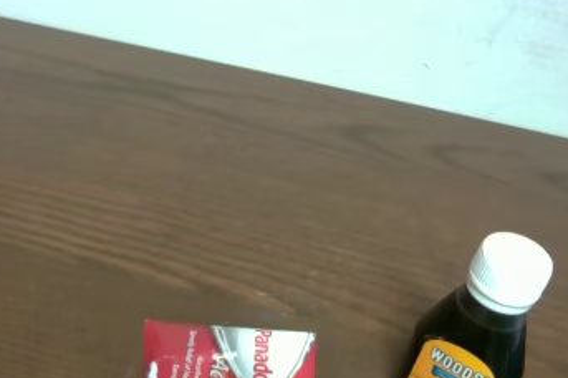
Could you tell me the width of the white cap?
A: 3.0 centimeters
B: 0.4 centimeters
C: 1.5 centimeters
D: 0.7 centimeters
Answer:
A
